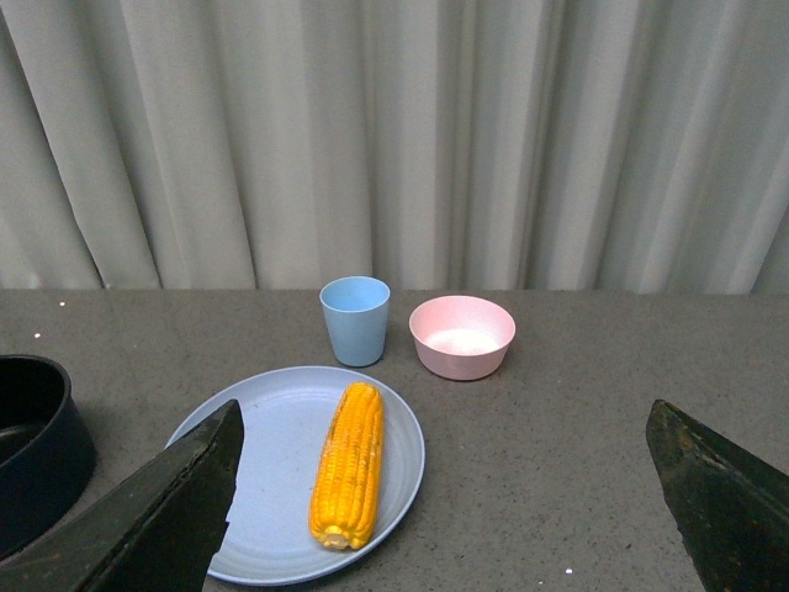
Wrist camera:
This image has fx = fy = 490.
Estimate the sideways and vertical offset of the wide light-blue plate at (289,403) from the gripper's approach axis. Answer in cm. 11.7 cm to the left, 27.1 cm down
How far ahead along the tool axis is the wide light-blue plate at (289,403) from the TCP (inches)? 12.0 in
